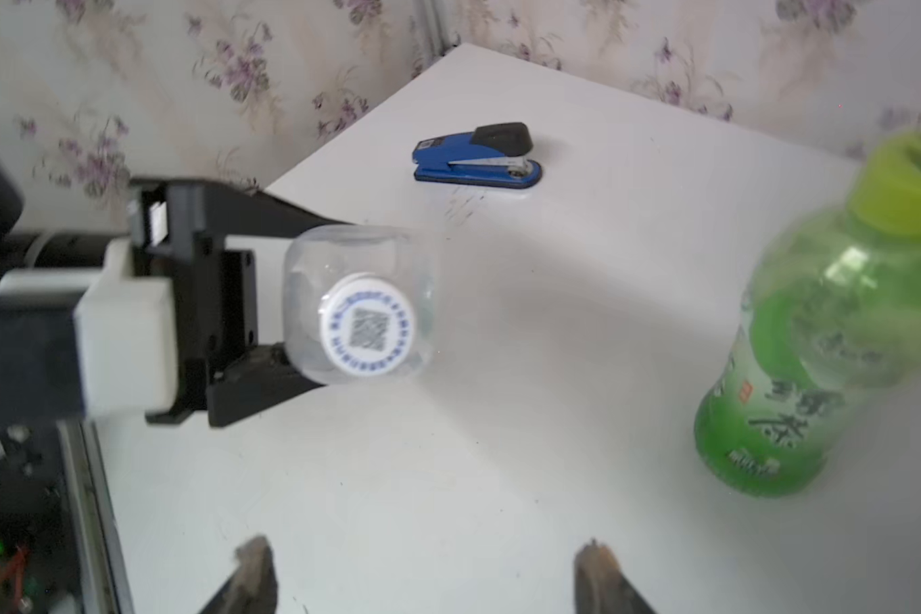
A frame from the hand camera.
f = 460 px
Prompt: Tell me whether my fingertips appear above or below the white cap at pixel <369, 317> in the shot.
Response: below

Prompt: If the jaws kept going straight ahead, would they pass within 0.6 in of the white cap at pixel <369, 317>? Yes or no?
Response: no

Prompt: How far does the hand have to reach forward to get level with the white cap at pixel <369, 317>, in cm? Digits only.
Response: 6.9

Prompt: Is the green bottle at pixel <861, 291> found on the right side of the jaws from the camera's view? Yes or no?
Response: yes

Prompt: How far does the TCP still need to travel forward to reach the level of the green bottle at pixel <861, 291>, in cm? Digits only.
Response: 9.0

